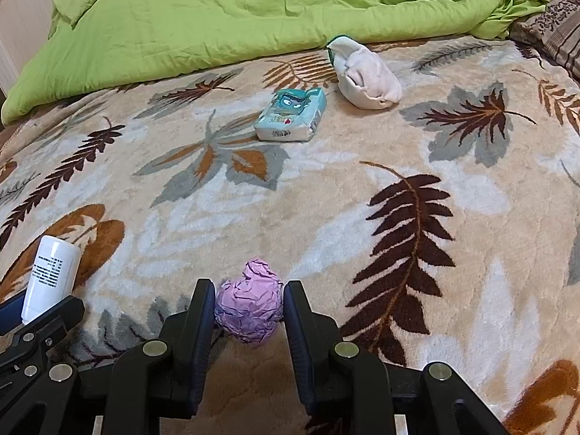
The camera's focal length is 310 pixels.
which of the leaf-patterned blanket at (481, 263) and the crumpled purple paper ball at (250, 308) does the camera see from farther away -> The leaf-patterned blanket, by depth.
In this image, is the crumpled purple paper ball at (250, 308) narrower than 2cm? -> no
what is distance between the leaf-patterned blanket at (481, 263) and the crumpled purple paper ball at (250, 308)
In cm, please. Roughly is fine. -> approx 13cm
